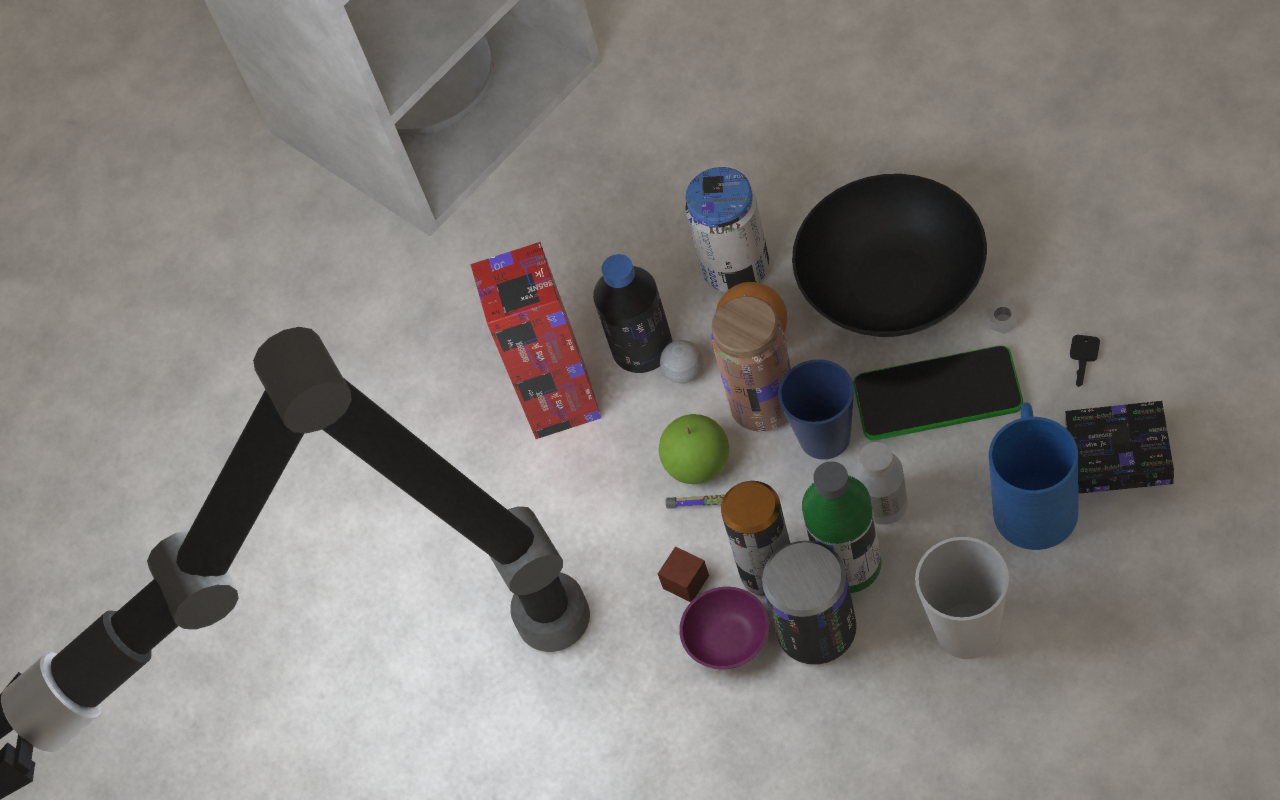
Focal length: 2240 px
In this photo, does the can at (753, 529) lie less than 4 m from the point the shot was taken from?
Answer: yes
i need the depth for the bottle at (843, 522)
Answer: 1.96 m
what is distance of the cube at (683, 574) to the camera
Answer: 2.07 m
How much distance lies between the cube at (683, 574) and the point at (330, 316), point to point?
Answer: 0.51 m
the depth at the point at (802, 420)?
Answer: 2.07 m
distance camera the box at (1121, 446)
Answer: 2.07 m
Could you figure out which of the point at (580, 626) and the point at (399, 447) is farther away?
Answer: the point at (580, 626)
